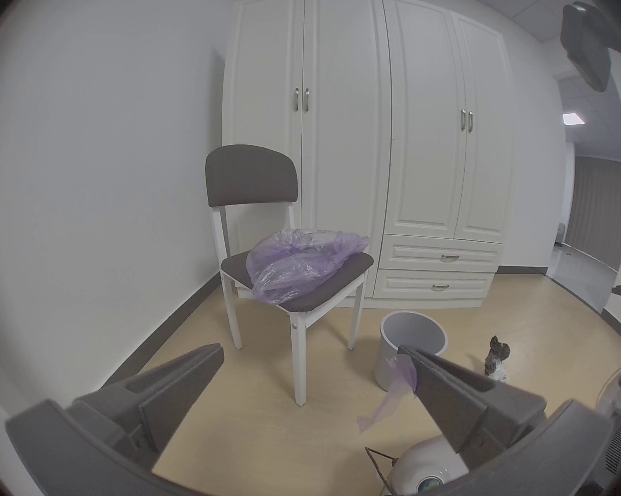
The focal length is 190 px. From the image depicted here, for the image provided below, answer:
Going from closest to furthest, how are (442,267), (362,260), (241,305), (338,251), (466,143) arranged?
1. (338,251)
2. (362,260)
3. (466,143)
4. (442,267)
5. (241,305)

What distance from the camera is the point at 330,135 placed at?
2.528 ft

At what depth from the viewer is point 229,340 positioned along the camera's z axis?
778 mm

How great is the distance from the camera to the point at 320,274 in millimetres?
405

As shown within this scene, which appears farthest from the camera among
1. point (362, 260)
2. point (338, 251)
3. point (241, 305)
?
point (241, 305)

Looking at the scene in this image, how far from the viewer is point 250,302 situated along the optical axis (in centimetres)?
108.0

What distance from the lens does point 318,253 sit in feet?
1.695

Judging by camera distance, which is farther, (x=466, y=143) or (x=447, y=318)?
(x=447, y=318)

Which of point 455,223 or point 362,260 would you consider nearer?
point 362,260

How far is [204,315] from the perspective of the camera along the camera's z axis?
36.72 inches

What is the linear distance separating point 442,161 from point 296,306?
922mm

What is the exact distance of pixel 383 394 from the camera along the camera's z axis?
0.542 metres

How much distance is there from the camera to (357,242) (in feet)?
1.908

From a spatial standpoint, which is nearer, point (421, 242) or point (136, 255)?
point (136, 255)

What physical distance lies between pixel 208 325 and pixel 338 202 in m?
0.889

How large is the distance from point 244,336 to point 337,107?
1124mm

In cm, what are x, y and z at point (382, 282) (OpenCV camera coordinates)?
(38.7, 18.1, 97.4)

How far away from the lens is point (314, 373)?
0.644m

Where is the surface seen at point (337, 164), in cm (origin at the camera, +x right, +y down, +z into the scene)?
(11.9, -37.6, 80.9)

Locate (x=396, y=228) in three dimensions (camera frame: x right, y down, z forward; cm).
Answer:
(41.5, -9.4, 87.7)

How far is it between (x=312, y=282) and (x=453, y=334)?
0.918 m

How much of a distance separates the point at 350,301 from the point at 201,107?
1.440 meters

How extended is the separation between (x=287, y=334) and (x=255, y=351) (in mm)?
171
